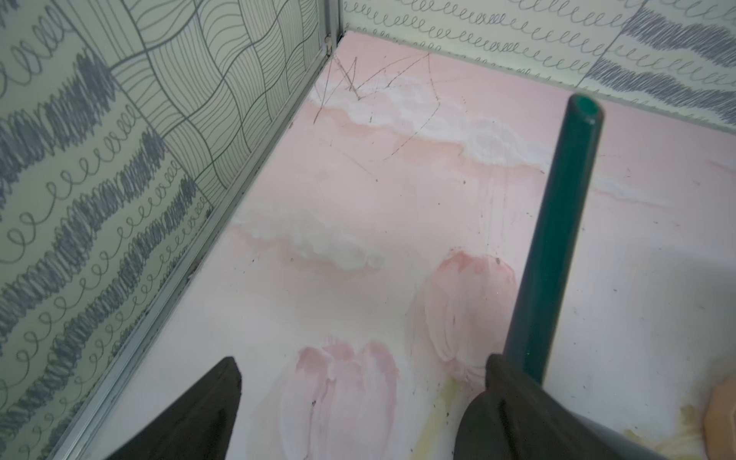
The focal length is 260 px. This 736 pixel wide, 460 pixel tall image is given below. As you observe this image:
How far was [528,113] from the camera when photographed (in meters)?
0.34

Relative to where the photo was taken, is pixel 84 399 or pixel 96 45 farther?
pixel 84 399

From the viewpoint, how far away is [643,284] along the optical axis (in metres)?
0.24

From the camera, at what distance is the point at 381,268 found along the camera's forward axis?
23.8 cm

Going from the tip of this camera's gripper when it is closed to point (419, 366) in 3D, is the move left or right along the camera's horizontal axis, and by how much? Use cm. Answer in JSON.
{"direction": "right", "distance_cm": 4.5}

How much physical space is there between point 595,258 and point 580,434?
0.26m

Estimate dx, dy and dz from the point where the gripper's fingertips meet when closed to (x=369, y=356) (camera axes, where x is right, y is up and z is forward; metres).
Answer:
(0.005, -0.049, 0.111)

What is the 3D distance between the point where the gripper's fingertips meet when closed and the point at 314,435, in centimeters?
13.0

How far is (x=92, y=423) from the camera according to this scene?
207 millimetres

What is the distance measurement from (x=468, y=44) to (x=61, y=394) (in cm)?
57.7

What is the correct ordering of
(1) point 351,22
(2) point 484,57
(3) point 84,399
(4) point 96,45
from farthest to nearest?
(1) point 351,22, (2) point 484,57, (3) point 84,399, (4) point 96,45

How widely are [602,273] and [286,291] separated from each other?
0.969 ft

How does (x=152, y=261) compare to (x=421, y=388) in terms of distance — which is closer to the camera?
(x=421, y=388)

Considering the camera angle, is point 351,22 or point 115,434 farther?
point 351,22

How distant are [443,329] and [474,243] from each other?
0.09 meters

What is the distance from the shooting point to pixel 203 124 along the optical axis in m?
0.25

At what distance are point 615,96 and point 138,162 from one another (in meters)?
0.59

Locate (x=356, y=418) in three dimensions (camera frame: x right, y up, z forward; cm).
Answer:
(-0.5, -13.3, 18.9)

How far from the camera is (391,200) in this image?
27.0 cm

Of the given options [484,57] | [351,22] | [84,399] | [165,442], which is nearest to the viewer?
[165,442]

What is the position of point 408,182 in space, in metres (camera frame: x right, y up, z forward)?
(0.049, 0.042, 0.281)

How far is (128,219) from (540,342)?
0.969 ft

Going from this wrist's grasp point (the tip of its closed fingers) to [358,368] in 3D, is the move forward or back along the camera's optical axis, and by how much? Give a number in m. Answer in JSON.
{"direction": "forward", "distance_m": 0.107}

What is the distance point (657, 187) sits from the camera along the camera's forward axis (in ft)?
0.97

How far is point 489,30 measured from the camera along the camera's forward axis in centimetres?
37.0

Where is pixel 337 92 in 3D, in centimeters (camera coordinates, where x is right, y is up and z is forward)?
(-3.4, 16.1, 33.7)

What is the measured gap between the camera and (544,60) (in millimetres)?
377
